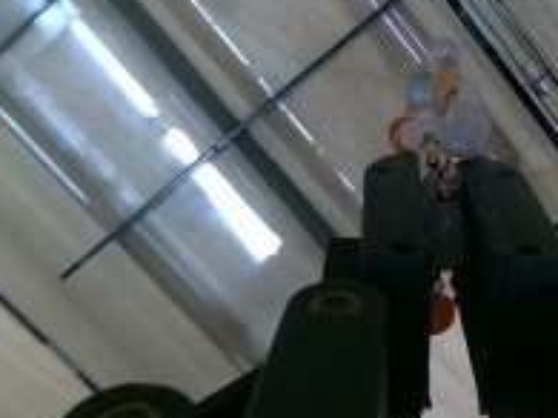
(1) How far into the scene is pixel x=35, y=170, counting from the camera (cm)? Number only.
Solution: 19.9
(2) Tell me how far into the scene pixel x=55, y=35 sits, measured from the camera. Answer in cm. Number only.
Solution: 18.6
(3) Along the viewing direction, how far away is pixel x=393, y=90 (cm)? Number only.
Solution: 17.4
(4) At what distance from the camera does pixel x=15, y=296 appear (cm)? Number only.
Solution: 21.3
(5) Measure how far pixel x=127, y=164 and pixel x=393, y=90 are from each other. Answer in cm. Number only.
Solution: 8.2
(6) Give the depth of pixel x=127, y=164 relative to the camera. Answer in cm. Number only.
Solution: 19.4
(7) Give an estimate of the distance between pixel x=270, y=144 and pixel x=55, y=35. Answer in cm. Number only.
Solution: 6.7
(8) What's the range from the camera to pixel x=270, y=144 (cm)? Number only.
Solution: 18.5
